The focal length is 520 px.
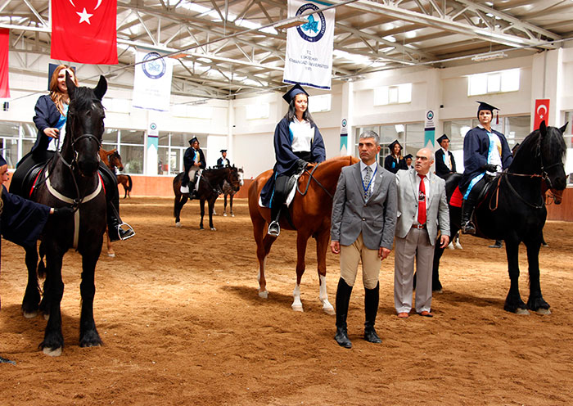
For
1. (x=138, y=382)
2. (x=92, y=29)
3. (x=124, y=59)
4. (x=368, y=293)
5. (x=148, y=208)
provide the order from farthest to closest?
(x=124, y=59)
(x=148, y=208)
(x=92, y=29)
(x=368, y=293)
(x=138, y=382)

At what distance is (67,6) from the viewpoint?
11.2m

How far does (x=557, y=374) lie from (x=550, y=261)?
654cm

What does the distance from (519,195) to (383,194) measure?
2438 millimetres

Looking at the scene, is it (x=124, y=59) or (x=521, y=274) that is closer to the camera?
(x=521, y=274)

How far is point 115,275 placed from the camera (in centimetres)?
768

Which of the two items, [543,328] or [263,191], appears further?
[263,191]

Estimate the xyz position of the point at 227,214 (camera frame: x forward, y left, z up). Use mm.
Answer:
(20016, 2237, -422)

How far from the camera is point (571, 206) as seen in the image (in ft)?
64.4

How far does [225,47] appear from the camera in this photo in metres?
25.8

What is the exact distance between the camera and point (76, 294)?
6391 mm

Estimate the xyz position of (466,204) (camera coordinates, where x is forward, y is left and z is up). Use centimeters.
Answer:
(673, -231, -2)

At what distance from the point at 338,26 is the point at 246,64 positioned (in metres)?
4.52

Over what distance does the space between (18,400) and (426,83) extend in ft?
75.9

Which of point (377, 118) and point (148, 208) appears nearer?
point (148, 208)

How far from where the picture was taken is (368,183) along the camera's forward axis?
15.2ft

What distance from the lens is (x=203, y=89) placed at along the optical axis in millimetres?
35906

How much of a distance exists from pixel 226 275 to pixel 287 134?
2785mm

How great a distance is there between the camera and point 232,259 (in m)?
9.54

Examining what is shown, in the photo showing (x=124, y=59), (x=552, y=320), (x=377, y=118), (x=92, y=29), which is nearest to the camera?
(x=552, y=320)

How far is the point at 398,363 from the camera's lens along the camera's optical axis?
13.9 ft

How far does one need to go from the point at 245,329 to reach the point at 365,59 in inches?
884

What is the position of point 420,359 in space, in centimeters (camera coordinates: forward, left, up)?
(435, -111, -130)
